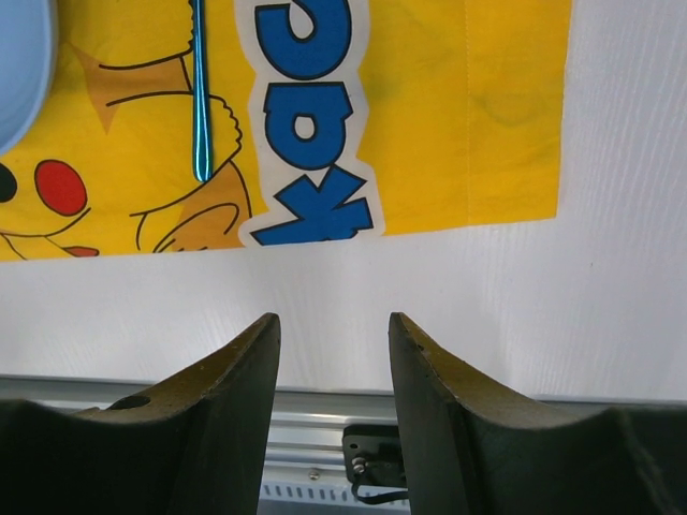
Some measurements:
Compared with the jaws, is the yellow fabric at (462, 77) on the left or the right?
right

Estimate the straight-line distance from the gripper tips to the slim blue utensil handle at (201, 96). Report lengths in cm. No need to be exact.
14 cm

Quick check: fingertips to the yellow fabric at (462, 77), along the approach axis, how far, in cm? No need to be exact.
11 cm

